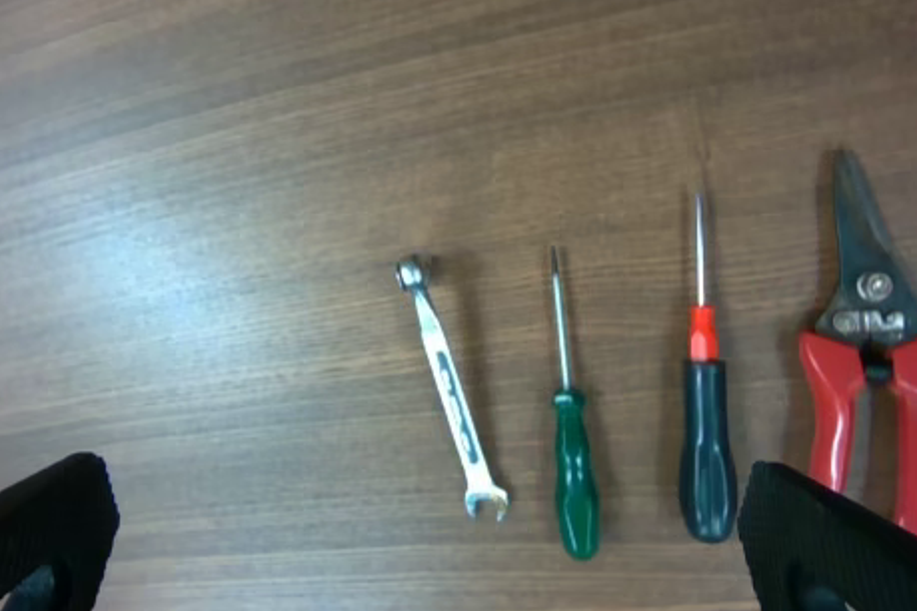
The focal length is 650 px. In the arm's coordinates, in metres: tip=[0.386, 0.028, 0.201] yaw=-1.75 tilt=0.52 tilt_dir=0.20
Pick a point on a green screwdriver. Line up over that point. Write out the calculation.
Green screwdriver: at (576, 482)
Spot straight below the gripper: (522, 348)
Offset right in the picture ≈ 0.024 m
Offset up in the picture ≈ -0.057 m
Picture right, in the arm's axes = (cos(yaw), sin(yaw)) = (cos(-1.75), sin(-1.75)) = (-0.178, -0.984)
Picture up, in the arm's axes = (-sin(yaw), cos(yaw)) = (0.984, -0.178)
Move = offset right · picture right + offset up · picture up = 0.024 · (-0.178, -0.984) + (-0.057) · (0.984, -0.178) = (-0.060, -0.013) m
New position = tip + move = (0.386, 0.028) + (-0.060, -0.013) = (0.326, 0.015) m
Distance to move = √((-0.060)² + (-0.013)²) = 0.061 m
Lined up already (within 0.02 m)? 0.061 ≥ 0.02, so no
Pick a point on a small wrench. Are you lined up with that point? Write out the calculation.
Small wrench: at (482, 492)
Spot straight below the gripper: (522, 348)
Offset right in the picture ≈ -0.017 m
Offset up in the picture ≈ -0.066 m
Picture right, in the arm's axes = (cos(yaw), sin(yaw)) = (cos(-1.75), sin(-1.75)) = (-0.178, -0.984)
Picture up, in the arm's axes = (-sin(yaw), cos(yaw)) = (0.984, -0.178)
Move = offset right · picture right + offset up · picture up = -0.017 · (-0.178, -0.984) + (-0.066) · (0.984, -0.178) = (-0.062, 0.028) m
New position = tip + move = (0.386, 0.028) + (-0.062, 0.028) = (0.324, 0.056) m
Distance to move = √((-0.062)² + 0.028²) = 0.068 m
Lined up (within 0.02 m)? 0.068 ≥ 0.02, so no
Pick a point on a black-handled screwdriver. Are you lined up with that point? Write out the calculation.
Black-handled screwdriver: at (708, 482)
Spot straight below the gripper: (522, 348)
Offset right in the picture ≈ 0.077 m
Offset up in the picture ≈ -0.051 m
Picture right, in the arm's axes = (cos(yaw), sin(yaw)) = (cos(-1.75), sin(-1.75)) = (-0.178, -0.984)
Picture up, in the arm's axes = (-sin(yaw), cos(yaw)) = (0.984, -0.178)
Move = offset right · picture right + offset up · picture up = 0.077 · (-0.178, -0.984) + (-0.051) · (0.984, -0.178) = (-0.064, -0.067) m
New position = tip + move = (0.386, 0.028) + (-0.064, -0.067) = (0.322, -0.039) m
Distance to move = √((-0.064)² + (-0.067)²) = 0.093 m
Lined up (within 0.02 m)? 0.093 ≥ 0.02, so no
